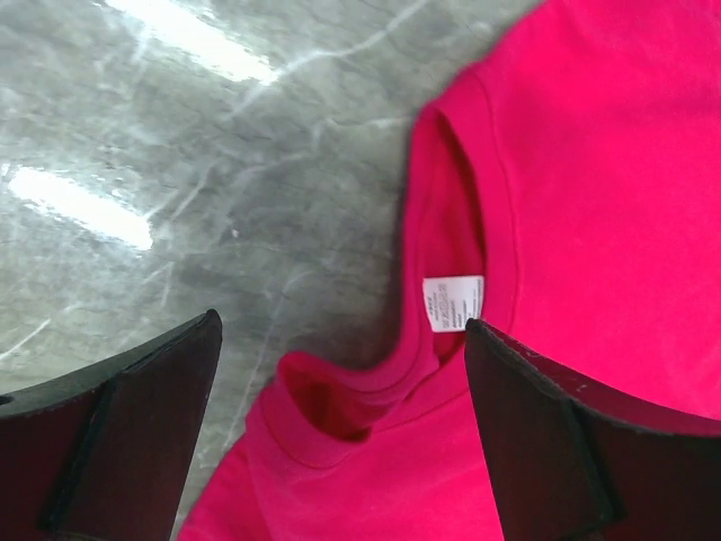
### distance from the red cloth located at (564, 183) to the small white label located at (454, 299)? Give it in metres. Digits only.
0.079

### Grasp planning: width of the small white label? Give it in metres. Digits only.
0.027

